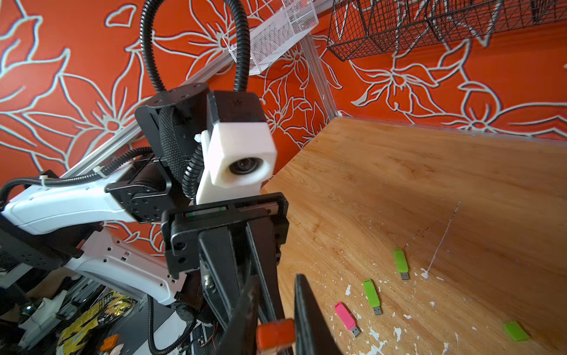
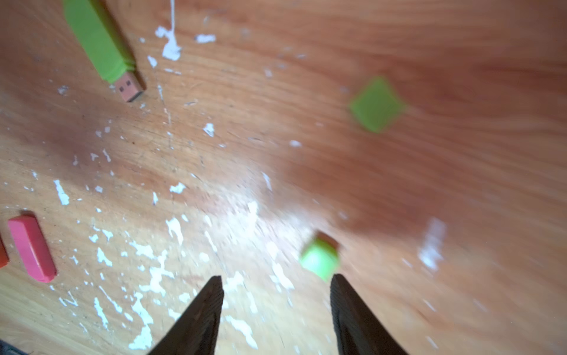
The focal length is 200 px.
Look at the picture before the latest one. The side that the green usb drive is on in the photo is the right.
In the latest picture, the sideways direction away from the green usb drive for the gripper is right.
